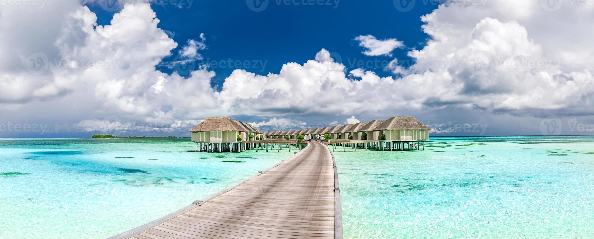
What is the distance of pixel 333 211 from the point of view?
6.33 meters

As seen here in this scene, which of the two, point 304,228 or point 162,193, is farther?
point 162,193

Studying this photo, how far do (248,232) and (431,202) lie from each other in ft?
22.1

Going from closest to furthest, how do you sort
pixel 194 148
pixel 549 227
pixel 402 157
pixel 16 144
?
pixel 549 227 → pixel 402 157 → pixel 194 148 → pixel 16 144

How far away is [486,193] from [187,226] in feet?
35.3

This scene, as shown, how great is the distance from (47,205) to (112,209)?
101 inches

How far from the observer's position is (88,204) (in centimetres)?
918

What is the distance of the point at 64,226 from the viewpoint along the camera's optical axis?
715 cm

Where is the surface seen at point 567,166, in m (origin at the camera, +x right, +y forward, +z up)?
(17.93, 18.08, -3.12)

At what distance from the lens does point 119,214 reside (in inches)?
316

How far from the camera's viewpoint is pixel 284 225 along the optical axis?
5.46 meters

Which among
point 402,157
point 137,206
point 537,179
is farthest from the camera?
point 402,157

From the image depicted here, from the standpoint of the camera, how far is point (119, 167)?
1972cm

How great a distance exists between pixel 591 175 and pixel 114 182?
2416 centimetres

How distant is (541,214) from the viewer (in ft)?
26.0

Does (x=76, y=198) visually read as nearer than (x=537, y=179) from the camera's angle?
Yes

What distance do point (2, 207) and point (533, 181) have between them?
21.2m

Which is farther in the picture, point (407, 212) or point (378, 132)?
point (378, 132)

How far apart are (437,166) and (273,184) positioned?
1387 cm

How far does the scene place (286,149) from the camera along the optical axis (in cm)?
4134

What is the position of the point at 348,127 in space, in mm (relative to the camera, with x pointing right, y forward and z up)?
(9987, 53125, -1589)

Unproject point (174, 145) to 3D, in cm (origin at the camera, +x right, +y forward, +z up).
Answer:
(-2733, 6078, -589)

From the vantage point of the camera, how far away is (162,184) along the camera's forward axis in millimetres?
12617
